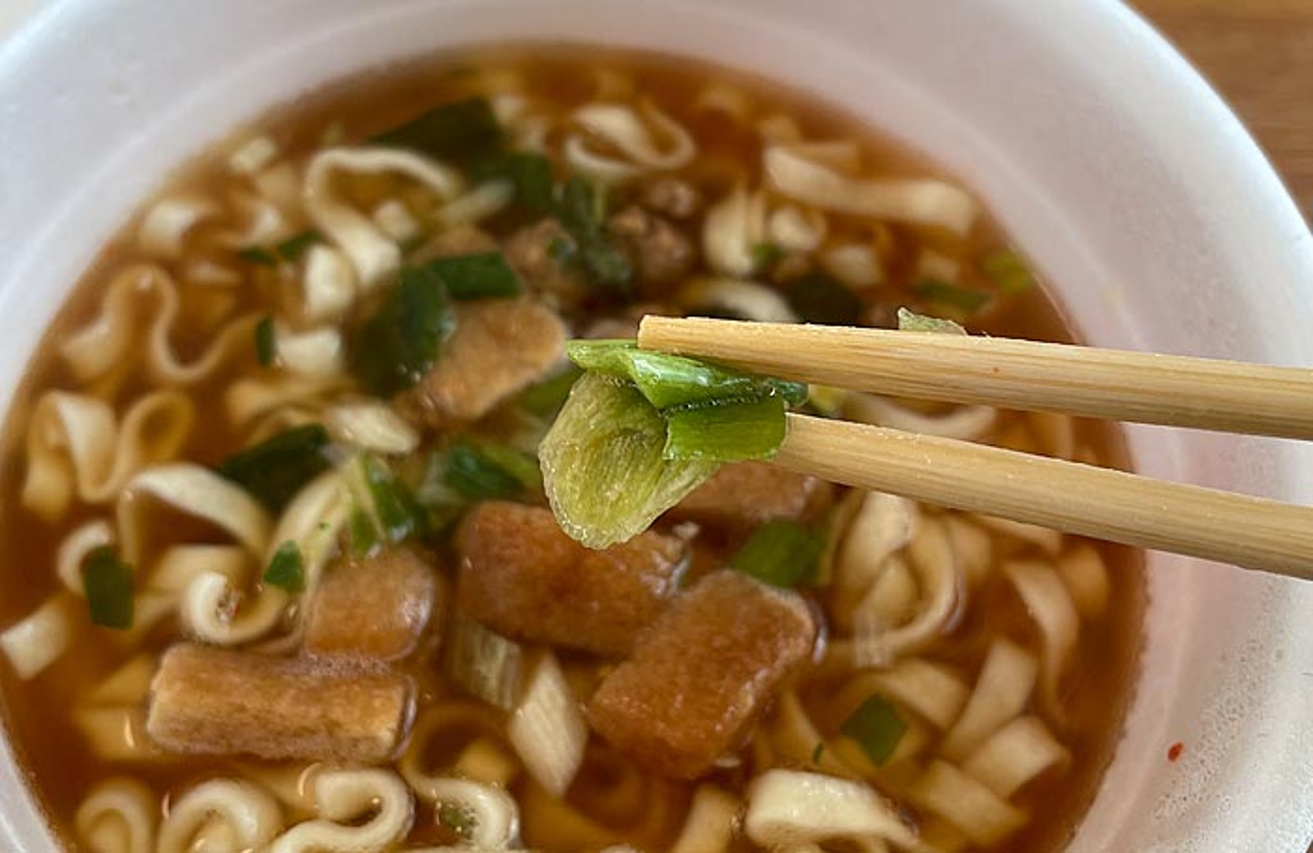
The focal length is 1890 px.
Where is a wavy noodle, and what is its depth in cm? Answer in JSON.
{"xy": [867, 192], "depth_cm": 21.1}
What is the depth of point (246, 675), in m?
0.177
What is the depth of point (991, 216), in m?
0.206
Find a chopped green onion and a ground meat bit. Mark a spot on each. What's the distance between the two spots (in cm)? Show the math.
Chopped green onion: at (678, 375), depth ≈ 14.6 cm
Ground meat bit: at (651, 244), depth ≈ 20.2 cm
Gap in the image plane ≈ 1.6 cm
Depth gap = 20.2 − 14.6 = 5.6 cm
Straight-line distance = √(gap in the image plane² + depth gap²) = √(1.6² + 5.6²) = 5.8 cm
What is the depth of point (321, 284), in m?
0.198
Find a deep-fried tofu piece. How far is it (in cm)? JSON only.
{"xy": [274, 707], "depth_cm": 17.5}
